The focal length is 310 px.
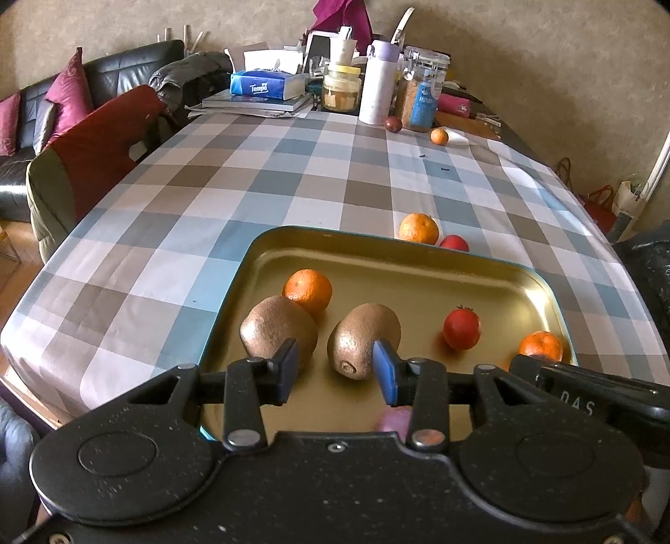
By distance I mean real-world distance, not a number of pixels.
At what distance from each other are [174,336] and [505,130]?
1.047m

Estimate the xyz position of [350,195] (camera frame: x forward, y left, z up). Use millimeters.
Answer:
(409, -17, 103)

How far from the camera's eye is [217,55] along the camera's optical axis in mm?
910

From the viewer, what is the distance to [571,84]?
1246 millimetres

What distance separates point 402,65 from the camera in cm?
54.9

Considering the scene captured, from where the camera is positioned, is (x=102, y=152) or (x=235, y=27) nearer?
(x=102, y=152)

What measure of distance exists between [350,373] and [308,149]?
0.409 metres

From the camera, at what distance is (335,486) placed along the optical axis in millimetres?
47

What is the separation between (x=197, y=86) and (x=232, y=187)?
2.265ft

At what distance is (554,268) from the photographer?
0.360 m

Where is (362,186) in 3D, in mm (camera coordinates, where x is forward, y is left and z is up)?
(431, -35, 123)

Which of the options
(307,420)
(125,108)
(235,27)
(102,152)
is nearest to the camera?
(307,420)

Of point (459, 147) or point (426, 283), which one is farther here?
point (459, 147)

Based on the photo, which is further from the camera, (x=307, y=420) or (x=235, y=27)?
(x=235, y=27)

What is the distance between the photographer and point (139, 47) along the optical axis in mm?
1244

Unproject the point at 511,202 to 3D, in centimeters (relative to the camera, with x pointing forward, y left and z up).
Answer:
(46.9, -29.8, 12.1)

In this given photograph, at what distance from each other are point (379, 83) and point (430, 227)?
421 mm

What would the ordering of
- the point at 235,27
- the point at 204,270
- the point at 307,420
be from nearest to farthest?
the point at 307,420, the point at 204,270, the point at 235,27

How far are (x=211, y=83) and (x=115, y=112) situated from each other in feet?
1.753

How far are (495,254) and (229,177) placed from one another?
375 millimetres

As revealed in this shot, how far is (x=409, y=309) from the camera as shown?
283 millimetres

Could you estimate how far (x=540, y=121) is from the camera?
58.14 inches

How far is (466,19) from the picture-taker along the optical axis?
1157mm
